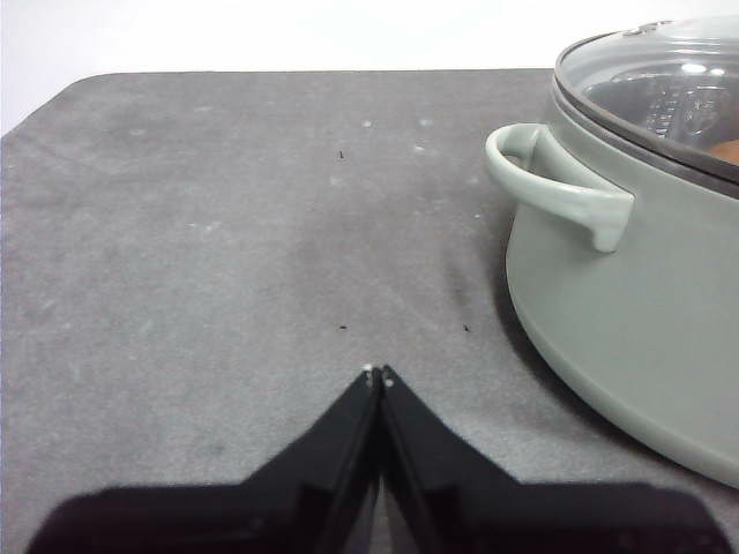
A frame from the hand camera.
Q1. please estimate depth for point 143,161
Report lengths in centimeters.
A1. 48.3 cm.

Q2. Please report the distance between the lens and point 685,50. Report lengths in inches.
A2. 12.1 in.

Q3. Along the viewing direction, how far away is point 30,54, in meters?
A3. 0.683 m.

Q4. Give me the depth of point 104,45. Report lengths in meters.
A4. 0.686 m.

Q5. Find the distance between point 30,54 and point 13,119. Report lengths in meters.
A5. 0.096 m.

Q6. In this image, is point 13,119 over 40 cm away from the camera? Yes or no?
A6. Yes.

